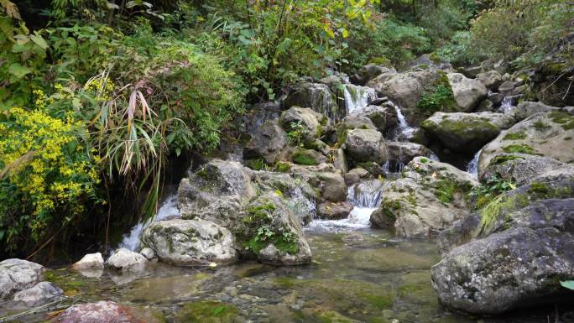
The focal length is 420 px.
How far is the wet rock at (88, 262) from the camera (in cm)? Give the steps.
Endpoints: (72, 265), (104, 263)
Physical size: about 36.0 cm
Size in the image = sqrt((104 - 72)^2 + (265 - 263)^2) = 32 px
Distance = focal length * physical size / size in the image = 420 * 36.0 / 32 = 472.5 cm
